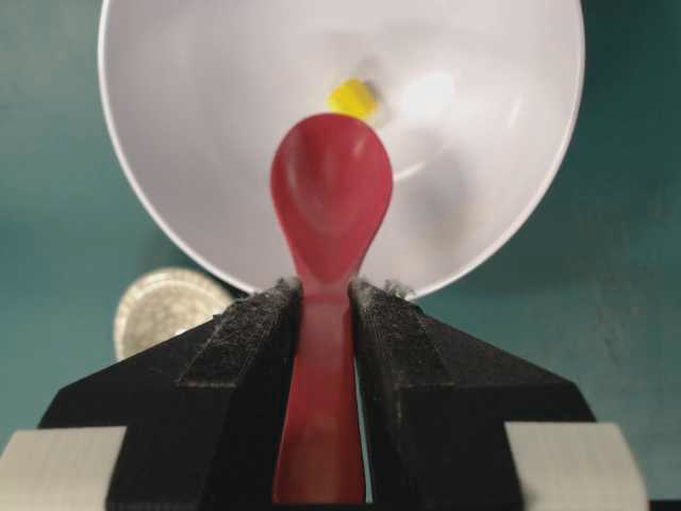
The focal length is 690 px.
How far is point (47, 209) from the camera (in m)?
0.32
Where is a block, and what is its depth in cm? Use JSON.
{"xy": [351, 98], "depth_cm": 24.1}
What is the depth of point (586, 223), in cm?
27.1
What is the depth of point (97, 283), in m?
0.33
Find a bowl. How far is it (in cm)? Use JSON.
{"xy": [214, 128], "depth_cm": 24.9}
